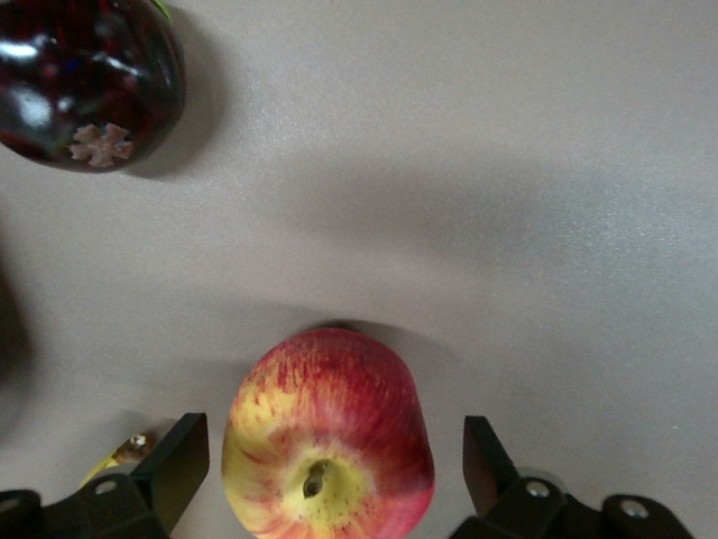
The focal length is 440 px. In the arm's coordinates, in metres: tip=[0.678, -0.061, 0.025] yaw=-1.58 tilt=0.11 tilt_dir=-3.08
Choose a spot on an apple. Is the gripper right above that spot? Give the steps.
Apple: pixel (328, 459)
Spot straight below the gripper: (335, 438)
Offset right in the picture: about 0.001 m
Offset up in the picture: about 0.015 m (as if seen from straight overhead; perspective puts the point's pixel below the landing spot)
Picture right, in the arm's axes = (cos(yaw), sin(yaw)) = (cos(-1.58), sin(-1.58)) = (-0.009, -1.000)
Picture up, in the arm's axes = (-sin(yaw), cos(yaw)) = (1.000, -0.009)
Move = offset right * picture right + offset up * picture up = 0.001 * (-0.009, -1.000) + 0.015 * (1.000, -0.009) = (0.015, -0.001) m
Target = tip + move = (0.678, -0.061) + (0.015, -0.001) = (0.693, -0.062) m
Length of the move = sqrt(0.015^2 + (-0.001)^2) = 0.015 m
Lined up (within 0.02 m)? 0.015 < 0.02, so yes
